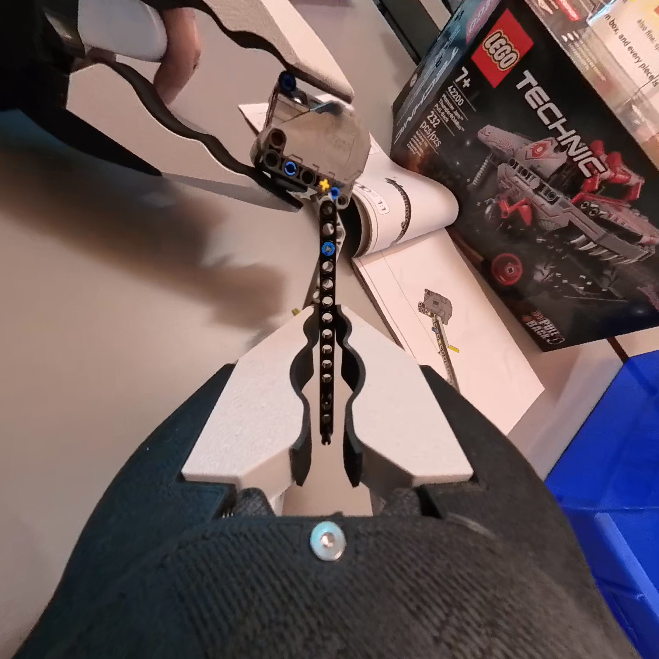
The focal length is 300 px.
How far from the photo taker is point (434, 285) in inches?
11.07

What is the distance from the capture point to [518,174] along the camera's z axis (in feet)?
0.81

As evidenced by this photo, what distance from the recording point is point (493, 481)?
62 millimetres

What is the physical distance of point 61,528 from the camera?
13.7 centimetres

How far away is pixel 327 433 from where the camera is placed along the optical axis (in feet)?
0.51

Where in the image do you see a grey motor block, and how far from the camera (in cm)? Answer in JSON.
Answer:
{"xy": [314, 153], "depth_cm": 12.9}

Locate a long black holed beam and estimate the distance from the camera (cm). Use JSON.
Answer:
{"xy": [327, 286], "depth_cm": 13.8}

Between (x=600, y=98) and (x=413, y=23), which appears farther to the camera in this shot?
(x=413, y=23)

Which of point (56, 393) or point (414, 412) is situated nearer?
point (414, 412)

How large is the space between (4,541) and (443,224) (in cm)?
35.6

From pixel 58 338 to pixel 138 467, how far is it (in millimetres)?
144

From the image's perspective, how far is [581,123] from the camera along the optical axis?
0.21 m

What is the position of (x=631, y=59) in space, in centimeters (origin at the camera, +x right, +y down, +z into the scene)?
(26.0, -23.2, 26.1)

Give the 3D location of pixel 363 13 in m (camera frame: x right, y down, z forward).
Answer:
(0.043, -0.401, 0.385)

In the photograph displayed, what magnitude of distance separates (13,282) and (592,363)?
516 millimetres

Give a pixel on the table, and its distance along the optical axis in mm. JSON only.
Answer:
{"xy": [89, 325], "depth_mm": 167}

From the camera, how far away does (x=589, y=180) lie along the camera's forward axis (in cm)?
21.9

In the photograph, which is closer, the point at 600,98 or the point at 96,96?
the point at 96,96

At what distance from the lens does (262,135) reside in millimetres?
122

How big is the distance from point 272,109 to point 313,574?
6.02 inches
